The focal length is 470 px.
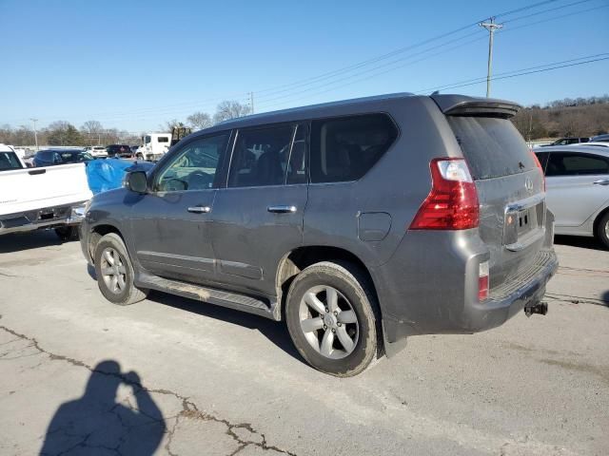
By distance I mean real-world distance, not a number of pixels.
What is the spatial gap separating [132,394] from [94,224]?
107 inches

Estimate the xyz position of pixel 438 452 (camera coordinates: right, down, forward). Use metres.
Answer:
(0.75, 1.26, 2.63)

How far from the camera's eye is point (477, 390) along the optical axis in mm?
3258

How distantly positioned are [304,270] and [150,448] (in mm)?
1542

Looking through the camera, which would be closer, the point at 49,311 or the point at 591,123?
the point at 49,311

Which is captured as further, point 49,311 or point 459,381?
point 49,311

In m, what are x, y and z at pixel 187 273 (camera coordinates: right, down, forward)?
(-1.11, 0.43, 4.47)

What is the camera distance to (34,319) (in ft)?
16.7

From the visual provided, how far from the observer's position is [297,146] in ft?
12.0

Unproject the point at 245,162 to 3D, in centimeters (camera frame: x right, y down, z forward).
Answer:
(-51, -56, 405)

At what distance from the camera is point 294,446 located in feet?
9.01

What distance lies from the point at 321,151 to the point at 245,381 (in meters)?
1.83

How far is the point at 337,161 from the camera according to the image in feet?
11.2

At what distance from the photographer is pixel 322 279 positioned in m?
3.40

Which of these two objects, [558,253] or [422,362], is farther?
[558,253]

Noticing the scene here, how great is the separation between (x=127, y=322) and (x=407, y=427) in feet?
10.4

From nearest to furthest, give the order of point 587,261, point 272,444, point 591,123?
point 272,444
point 587,261
point 591,123

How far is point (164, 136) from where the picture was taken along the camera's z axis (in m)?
49.8

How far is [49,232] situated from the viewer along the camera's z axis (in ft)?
36.8

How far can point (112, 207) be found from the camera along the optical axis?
5219 millimetres

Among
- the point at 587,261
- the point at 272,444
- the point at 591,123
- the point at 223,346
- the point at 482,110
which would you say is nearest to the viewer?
the point at 272,444

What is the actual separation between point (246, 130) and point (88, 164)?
414 inches

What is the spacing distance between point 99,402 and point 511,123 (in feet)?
12.5
